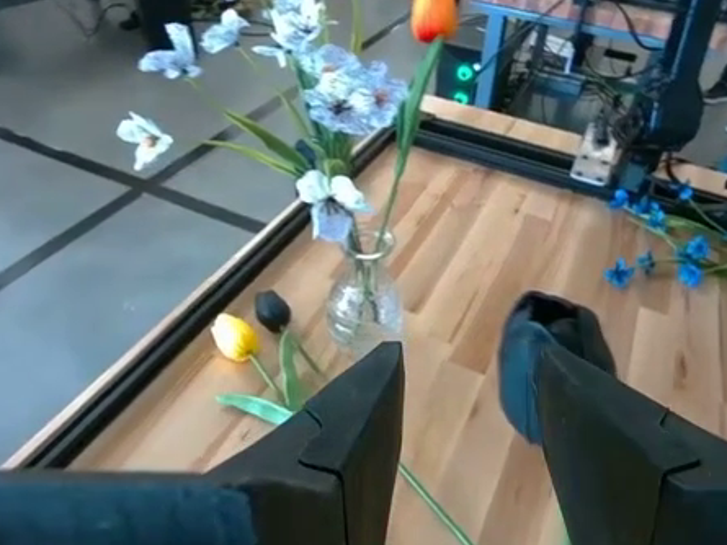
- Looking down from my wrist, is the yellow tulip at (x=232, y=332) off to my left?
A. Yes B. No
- A
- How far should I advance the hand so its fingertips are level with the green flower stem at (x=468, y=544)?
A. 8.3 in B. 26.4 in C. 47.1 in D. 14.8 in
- A
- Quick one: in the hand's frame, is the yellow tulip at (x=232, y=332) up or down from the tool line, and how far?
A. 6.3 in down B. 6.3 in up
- A
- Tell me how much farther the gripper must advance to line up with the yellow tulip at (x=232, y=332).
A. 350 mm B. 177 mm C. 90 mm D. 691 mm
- A
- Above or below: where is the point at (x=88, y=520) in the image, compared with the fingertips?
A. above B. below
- B
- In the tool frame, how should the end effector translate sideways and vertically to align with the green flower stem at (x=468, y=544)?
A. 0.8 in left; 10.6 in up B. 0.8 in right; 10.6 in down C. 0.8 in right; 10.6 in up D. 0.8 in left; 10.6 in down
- B
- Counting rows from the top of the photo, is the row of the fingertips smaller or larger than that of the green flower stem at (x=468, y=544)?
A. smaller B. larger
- A
